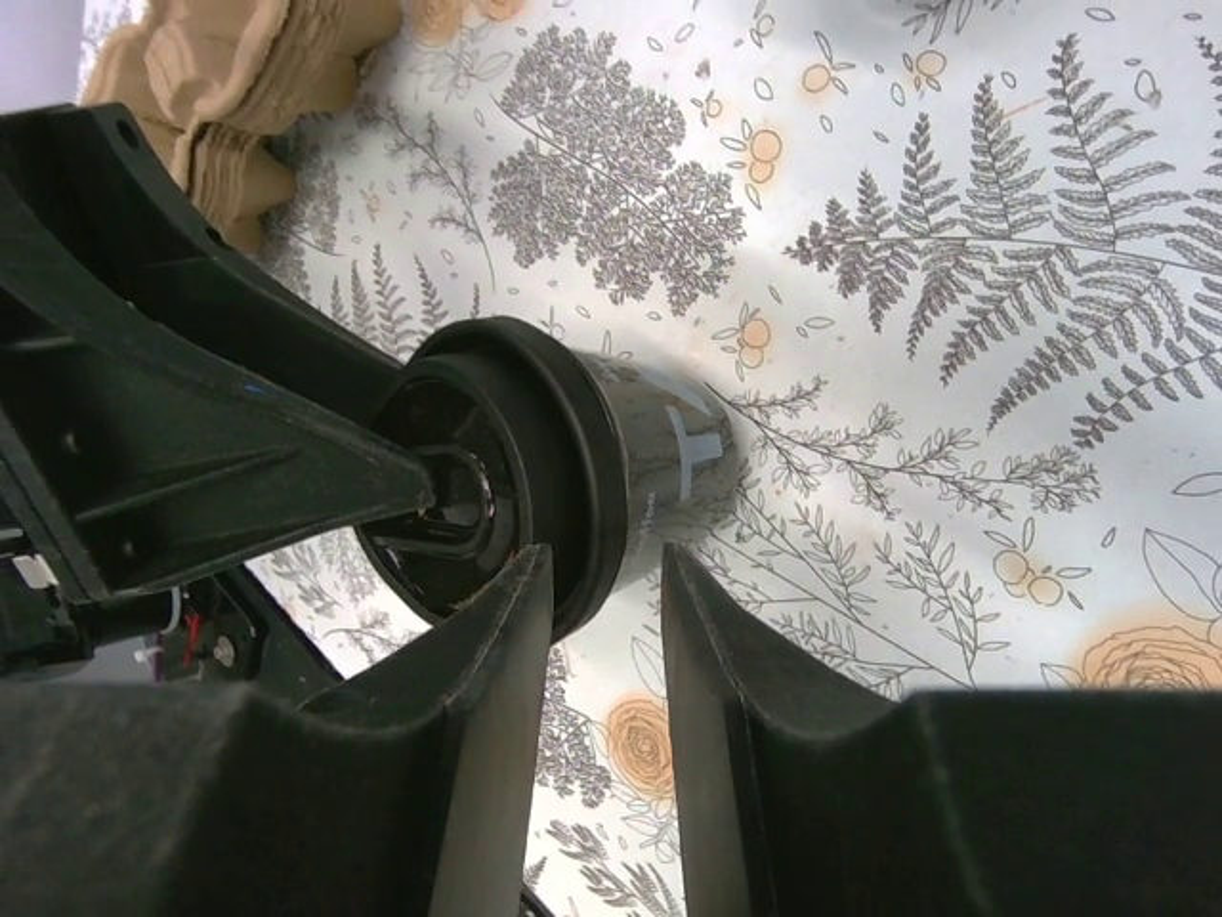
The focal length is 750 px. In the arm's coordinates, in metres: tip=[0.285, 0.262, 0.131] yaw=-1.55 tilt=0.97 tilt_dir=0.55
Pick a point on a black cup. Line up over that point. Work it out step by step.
Black cup: pixel (600, 457)
Spot straight below the gripper: (823, 502)
Offset right in the picture ≈ -0.017 m
Offset up in the picture ≈ 0.019 m
Picture right, in the arm's axes = (cos(yaw), sin(yaw)) = (cos(-1.55), sin(-1.55)) = (0.021, -1.000)
Picture up, in the arm's axes = (-sin(yaw), cos(yaw)) = (1.000, 0.021)
Move = offset right * picture right + offset up * picture up = -0.017 * (0.021, -1.000) + 0.019 * (1.000, 0.021) = (0.019, 0.017) m
New position = tip + move = (0.285, 0.262) + (0.019, 0.017) = (0.304, 0.279) m
Length of the move = sqrt(0.019^2 + 0.017^2) = 0.025 m
Lined up to begin with (within 0.02 m)? 0.025 >= 0.02, so no
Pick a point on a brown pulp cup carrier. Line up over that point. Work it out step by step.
Brown pulp cup carrier: pixel (214, 77)
Spot straight below the gripper: (823, 502)
Offset right in the picture ≈ -0.250 m
Offset up in the picture ≈ 0.175 m
Picture right, in the arm's axes = (cos(yaw), sin(yaw)) = (cos(-1.55), sin(-1.55)) = (0.021, -1.000)
Picture up, in the arm's axes = (-sin(yaw), cos(yaw)) = (1.000, 0.021)
Move = offset right * picture right + offset up * picture up = -0.250 * (0.021, -1.000) + 0.175 * (1.000, 0.021) = (0.170, 0.254) m
New position = tip + move = (0.285, 0.262) + (0.170, 0.254) = (0.455, 0.516) m
Length of the move = sqrt(0.170^2 + 0.254^2) = 0.306 m
Lined up to begin with (within 0.02 m)? 0.306 >= 0.02, so no
